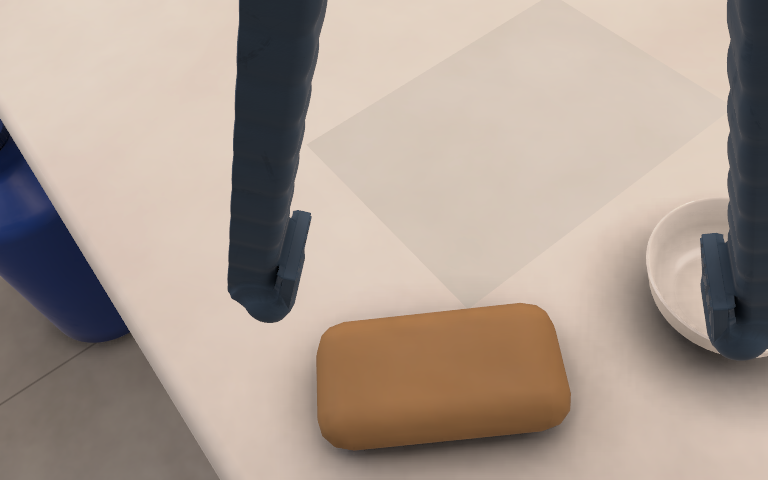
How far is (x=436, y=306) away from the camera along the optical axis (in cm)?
45.7

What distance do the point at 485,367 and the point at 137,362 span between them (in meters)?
1.185

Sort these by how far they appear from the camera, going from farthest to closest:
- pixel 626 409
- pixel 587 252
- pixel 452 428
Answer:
pixel 587 252 > pixel 626 409 > pixel 452 428

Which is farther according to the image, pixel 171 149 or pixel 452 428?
pixel 171 149

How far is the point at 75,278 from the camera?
4.087ft

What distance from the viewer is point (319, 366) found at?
406 millimetres

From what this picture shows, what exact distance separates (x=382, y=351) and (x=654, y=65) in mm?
353

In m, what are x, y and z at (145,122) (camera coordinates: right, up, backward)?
(-0.206, 0.101, -0.581)

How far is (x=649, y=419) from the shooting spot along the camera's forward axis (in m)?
0.402

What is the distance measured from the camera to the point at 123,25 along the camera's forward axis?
2.162ft

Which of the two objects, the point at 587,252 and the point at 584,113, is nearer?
the point at 587,252

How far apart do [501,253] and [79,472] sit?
113.7 cm

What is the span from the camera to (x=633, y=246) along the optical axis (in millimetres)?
469

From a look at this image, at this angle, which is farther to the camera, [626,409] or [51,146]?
[51,146]

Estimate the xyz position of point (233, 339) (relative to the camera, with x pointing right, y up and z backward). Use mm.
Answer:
(-102, -68, -457)

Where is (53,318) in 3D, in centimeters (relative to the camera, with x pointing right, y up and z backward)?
(-66.6, -15.8, -135.6)

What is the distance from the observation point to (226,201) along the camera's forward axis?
1.720ft

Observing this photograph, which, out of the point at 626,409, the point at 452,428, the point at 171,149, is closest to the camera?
the point at 452,428

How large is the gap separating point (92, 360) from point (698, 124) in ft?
4.225

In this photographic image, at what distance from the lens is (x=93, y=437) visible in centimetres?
132.5

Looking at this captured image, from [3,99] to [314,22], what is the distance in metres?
0.546

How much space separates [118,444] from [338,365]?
1.088m

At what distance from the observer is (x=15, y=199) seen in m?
1.114
